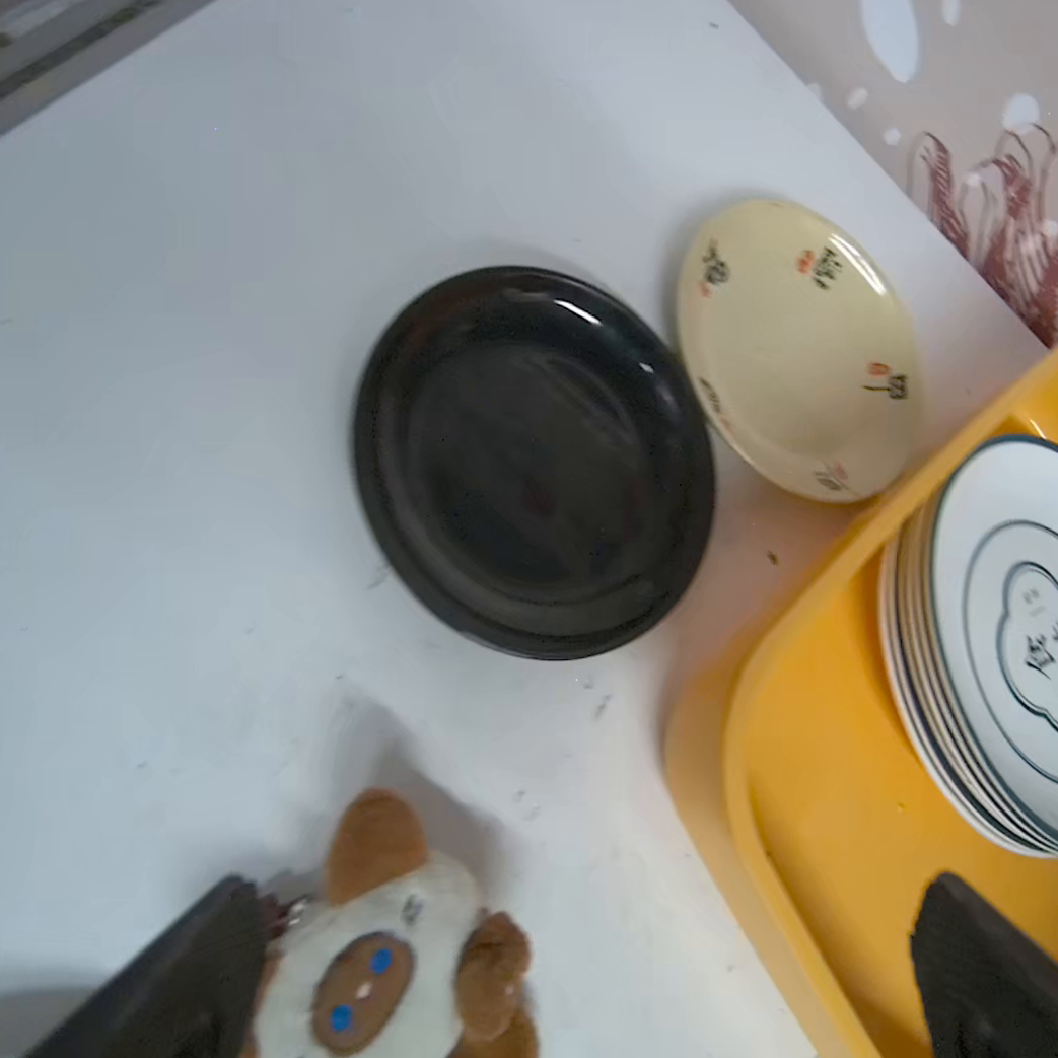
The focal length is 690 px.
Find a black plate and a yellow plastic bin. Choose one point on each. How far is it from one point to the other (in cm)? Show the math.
Black plate: pixel (531, 464), depth ≈ 28.0 cm
Yellow plastic bin: pixel (828, 841), depth ≈ 29.3 cm
Difference across the image ≈ 19.6 cm
Depth difference = 29.3 - 28.0 = 1.3 cm
Distance = sqrt(difference across the image^2 + depth difference^2) = sqrt(19.6^2 + 1.3^2) = 19.6 cm
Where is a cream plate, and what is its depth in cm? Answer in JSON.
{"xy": [794, 347], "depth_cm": 35.6}
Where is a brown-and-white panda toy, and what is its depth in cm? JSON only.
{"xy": [394, 988], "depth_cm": 19.1}
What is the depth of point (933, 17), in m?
0.374
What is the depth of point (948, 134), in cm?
40.9
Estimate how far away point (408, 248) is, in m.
0.285
